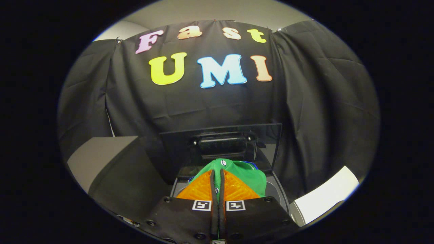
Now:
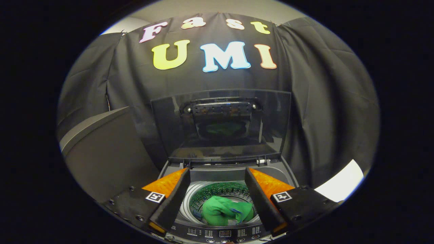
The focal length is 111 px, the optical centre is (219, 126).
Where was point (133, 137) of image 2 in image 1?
[145, 162]
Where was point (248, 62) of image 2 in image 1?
[244, 77]
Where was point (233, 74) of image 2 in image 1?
[230, 89]
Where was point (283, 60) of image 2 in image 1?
[278, 71]
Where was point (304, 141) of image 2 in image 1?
[298, 150]
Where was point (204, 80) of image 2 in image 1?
[202, 96]
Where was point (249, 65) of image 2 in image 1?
[245, 80]
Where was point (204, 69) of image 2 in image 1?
[202, 85]
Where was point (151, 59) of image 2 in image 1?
[149, 72]
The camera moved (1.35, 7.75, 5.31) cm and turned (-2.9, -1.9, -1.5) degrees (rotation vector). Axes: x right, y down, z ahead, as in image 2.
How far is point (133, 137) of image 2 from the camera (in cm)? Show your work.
In image 1: (145, 162)
Lens distortion: too large to triangulate
Depth by eye ≈ 24.8 cm
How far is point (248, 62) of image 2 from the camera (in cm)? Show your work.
In image 1: (244, 77)
Lens distortion: too large to triangulate
Depth by eye ≈ 68.1 cm
